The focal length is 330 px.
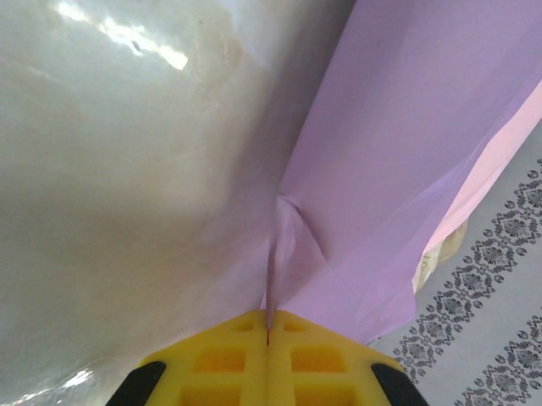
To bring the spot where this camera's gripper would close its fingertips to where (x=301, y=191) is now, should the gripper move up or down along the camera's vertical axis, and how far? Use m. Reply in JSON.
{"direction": "up", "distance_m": 0.038}

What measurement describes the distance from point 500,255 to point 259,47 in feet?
2.182

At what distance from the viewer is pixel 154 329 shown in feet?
0.291

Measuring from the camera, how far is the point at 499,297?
0.574 meters

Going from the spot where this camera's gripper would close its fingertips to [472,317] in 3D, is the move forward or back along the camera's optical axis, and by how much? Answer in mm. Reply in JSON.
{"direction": "forward", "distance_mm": 505}

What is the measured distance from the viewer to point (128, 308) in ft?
0.250

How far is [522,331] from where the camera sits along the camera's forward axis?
557mm

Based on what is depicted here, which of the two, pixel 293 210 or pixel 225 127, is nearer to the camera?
pixel 225 127

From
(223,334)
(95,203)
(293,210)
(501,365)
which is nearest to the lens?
(95,203)

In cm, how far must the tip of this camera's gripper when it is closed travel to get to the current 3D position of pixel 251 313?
1.0

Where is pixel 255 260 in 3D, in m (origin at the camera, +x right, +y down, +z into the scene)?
(-0.003, 0.017, 0.108)

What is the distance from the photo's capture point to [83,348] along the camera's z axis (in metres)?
0.072

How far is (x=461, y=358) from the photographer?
0.610 metres

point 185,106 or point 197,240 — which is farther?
point 197,240

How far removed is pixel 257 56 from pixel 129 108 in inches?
1.01

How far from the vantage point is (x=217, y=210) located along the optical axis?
0.261 feet

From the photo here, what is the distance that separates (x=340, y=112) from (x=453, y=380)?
0.720m

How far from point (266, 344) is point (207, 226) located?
0.099ft

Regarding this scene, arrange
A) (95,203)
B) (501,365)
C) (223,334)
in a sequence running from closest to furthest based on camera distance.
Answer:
(95,203), (223,334), (501,365)

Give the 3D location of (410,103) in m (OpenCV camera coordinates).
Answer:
(0.046, -0.033, 0.106)

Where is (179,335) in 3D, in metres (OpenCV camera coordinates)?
(-0.026, 0.039, 0.101)

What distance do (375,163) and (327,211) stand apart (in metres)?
0.024

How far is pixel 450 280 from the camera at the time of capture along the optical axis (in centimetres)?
61.8

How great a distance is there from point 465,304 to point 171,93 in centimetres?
70.0

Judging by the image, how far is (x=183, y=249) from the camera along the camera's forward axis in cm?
7.9

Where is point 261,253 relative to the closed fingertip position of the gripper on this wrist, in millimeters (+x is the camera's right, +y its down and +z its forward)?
(-2, -19, 15)

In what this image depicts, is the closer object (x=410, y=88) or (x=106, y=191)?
(x=106, y=191)
